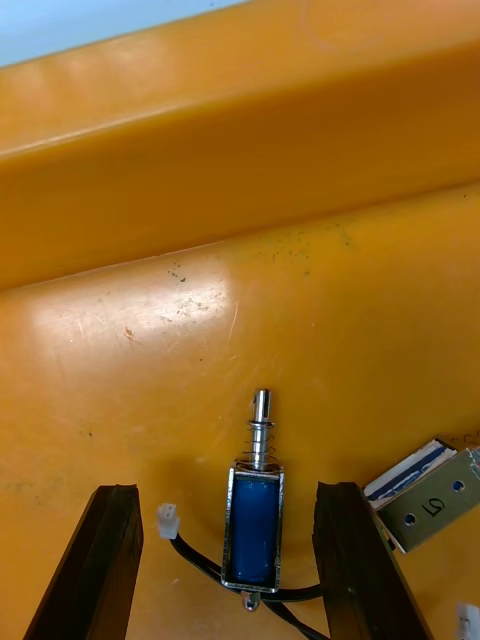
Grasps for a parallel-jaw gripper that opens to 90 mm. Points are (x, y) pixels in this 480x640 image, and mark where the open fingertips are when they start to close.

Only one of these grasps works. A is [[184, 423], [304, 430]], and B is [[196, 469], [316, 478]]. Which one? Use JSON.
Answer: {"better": "B", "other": "slips"}

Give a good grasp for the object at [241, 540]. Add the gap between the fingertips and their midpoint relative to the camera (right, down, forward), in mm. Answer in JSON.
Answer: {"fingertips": [[191, 486], [321, 499]], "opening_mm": 39, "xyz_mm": [8, 55, 117]}

